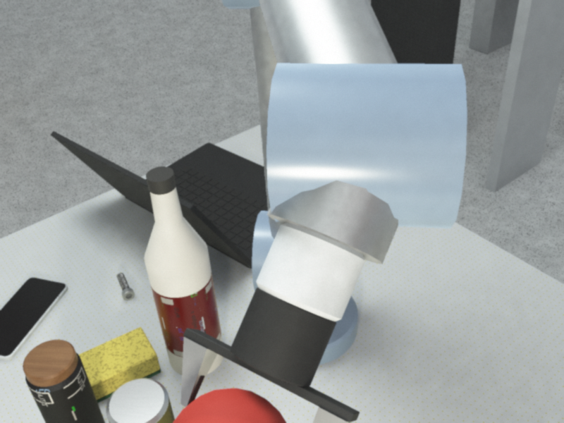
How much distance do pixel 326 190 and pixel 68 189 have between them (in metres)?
2.065

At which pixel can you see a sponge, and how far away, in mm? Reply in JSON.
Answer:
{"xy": [120, 362], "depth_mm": 810}

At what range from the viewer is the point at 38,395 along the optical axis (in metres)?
0.673

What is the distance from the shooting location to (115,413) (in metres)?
0.650

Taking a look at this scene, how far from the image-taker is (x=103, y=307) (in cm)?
94.3

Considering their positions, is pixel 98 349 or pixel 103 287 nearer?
pixel 98 349

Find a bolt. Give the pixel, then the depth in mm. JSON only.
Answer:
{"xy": [125, 287], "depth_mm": 954}

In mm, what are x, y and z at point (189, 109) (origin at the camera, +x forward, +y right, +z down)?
(2725, -401, -444)

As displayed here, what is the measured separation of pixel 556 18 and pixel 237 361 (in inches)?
71.28

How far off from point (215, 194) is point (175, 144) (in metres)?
1.411

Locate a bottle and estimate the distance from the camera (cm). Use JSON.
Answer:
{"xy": [178, 271], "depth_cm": 71.8}

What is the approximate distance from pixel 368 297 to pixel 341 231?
0.573 metres

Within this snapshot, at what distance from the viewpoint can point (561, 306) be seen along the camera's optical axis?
0.898m

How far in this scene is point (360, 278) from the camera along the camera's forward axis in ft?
3.166

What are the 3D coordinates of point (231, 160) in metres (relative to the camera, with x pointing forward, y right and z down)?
(1.228, -0.099, -0.100)

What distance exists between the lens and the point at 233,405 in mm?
383

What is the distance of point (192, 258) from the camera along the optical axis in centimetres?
72.3

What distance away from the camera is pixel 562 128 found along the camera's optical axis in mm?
2442

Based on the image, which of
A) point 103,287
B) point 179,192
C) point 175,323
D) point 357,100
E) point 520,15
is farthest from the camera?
point 520,15

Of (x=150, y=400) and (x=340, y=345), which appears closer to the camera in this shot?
(x=150, y=400)

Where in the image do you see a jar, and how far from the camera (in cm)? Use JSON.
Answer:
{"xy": [60, 384], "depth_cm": 67.1}
